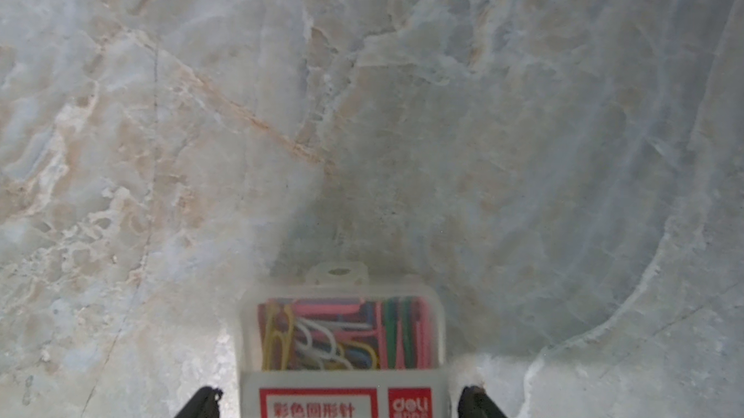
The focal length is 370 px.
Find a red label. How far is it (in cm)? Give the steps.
Position in the image: (409, 401)
Edges: (388, 409), (431, 409)
Apparent size = 431 - 388 = 43 px
Real size ≈ 1.0 cm
Distance = focal length * real size / apparent size = 370 * 1.0 / 43 = 8.6 cm
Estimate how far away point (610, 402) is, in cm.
10.9
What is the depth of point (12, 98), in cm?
11.7
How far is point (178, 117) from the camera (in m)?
0.113
